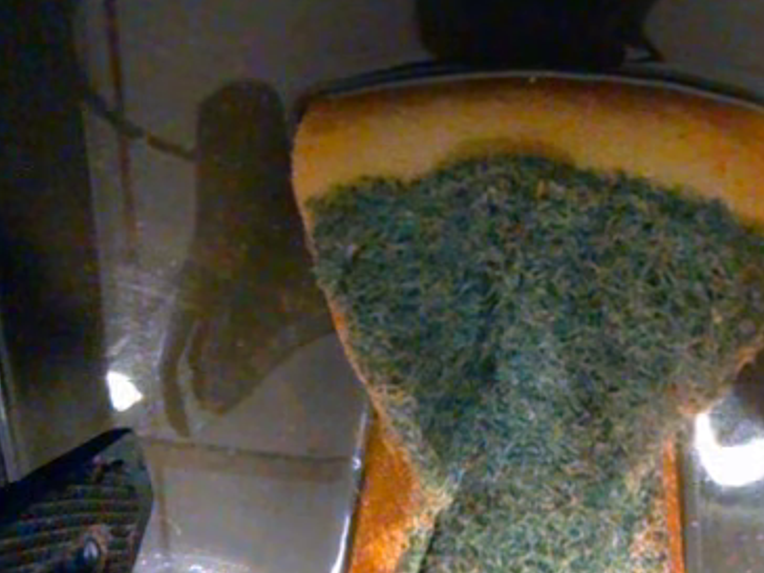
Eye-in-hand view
Query: How far off is the sponge at 553,326 from the hand's fingertips? Answer in a sentence.
Result: It's 0.030 metres.
